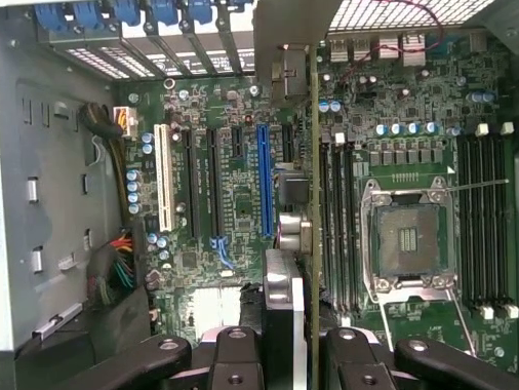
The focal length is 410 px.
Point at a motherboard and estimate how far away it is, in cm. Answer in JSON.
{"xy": [416, 173], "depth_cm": 33.3}
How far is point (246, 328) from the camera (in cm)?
11.1
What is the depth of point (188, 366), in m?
0.098
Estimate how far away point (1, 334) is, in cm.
19.4
